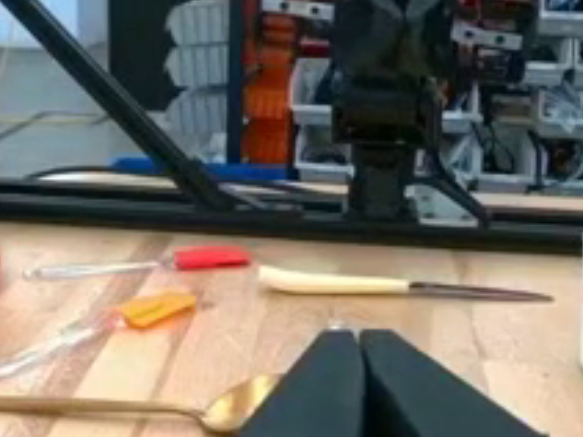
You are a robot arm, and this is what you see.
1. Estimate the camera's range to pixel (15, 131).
Around 392.3 centimeters
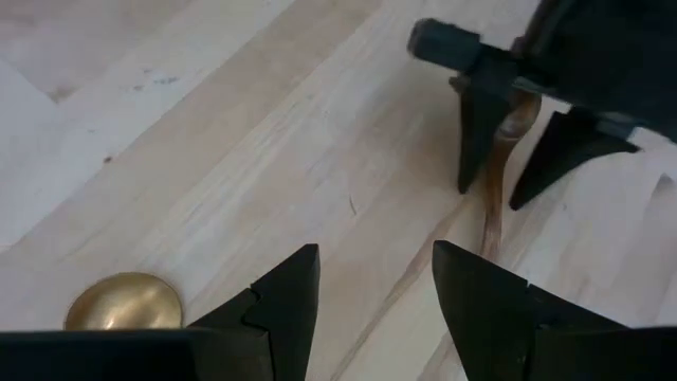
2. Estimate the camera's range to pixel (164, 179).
Around 21.8 centimeters
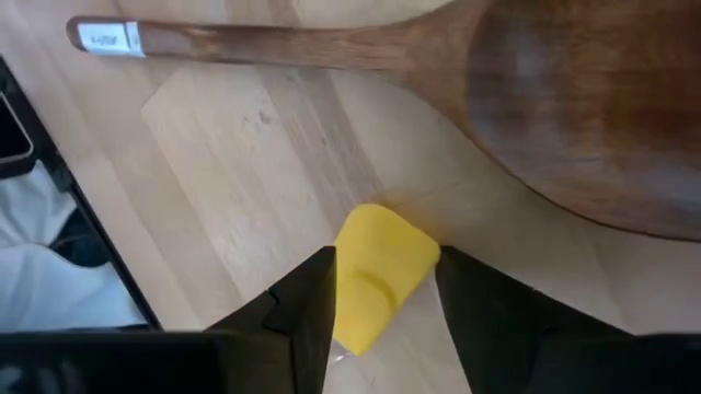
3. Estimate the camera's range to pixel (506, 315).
Around 6.7 centimeters
